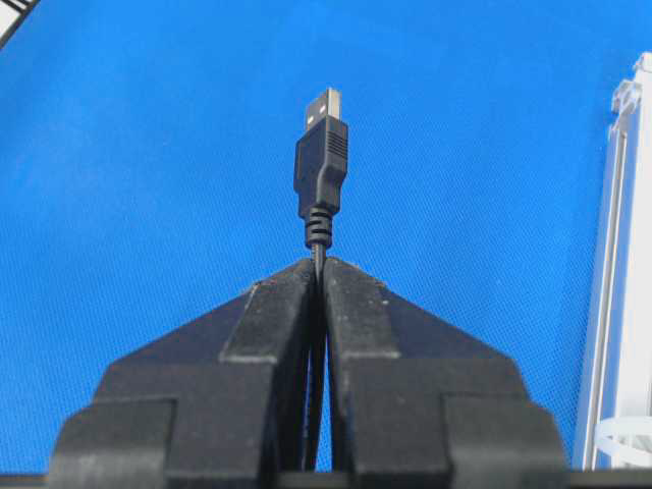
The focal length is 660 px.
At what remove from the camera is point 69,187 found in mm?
271

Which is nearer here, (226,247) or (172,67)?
(226,247)

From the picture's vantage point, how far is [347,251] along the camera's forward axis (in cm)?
25.2

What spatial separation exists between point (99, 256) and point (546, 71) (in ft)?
0.698

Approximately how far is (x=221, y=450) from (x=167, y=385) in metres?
0.013

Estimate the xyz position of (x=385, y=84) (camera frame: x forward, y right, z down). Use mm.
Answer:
(295, 28, -76)

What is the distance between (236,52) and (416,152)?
0.100 metres

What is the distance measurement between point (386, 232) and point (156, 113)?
117 mm

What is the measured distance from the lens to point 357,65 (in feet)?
0.989

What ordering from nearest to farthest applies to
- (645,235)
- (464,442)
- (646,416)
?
(464,442), (646,416), (645,235)

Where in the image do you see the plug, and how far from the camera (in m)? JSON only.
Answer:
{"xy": [321, 162], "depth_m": 0.164}

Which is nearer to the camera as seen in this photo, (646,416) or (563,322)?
(646,416)

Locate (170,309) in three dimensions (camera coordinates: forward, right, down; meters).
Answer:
(0.245, -0.056, 0.020)

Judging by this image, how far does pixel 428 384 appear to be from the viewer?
7.6cm

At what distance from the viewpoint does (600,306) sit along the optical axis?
0.793 ft

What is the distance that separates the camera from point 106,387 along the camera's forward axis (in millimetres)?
74

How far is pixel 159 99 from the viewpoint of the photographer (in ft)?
0.967

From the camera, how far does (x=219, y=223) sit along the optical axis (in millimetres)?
262
